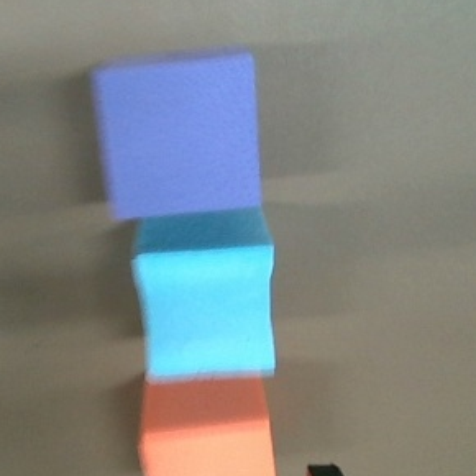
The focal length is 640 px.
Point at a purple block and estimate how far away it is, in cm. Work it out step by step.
Pixel: (174, 112)
Endpoints: (101, 141), (256, 126)
Span in the image = sqrt((256 - 101)**2 + (141 - 126)**2) = 156 px
Actual span ~ 6.0 cm
Distance = focal length * actual span / span in the image = 640 * 6.0 / 156 = 24.6 cm
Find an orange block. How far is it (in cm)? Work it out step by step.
Pixel: (207, 455)
Endpoints: (142, 460), (271, 449)
Span in the image = sqrt((271 - 142)**2 + (460 - 449)**2) = 129 px
Actual span ~ 6.3 cm
Distance = focal length * actual span / span in the image = 640 * 6.3 / 129 = 31.3 cm
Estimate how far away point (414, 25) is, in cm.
28.6
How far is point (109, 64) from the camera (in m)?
0.297
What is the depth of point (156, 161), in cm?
25.1
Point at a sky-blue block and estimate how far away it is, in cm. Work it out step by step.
Pixel: (202, 266)
Endpoints: (140, 298), (269, 290)
Span in the image = sqrt((269 - 140)**2 + (298 - 290)**2) = 129 px
Actual span ~ 5.6 cm
Distance = focal length * actual span / span in the image = 640 * 5.6 / 129 = 27.8 cm
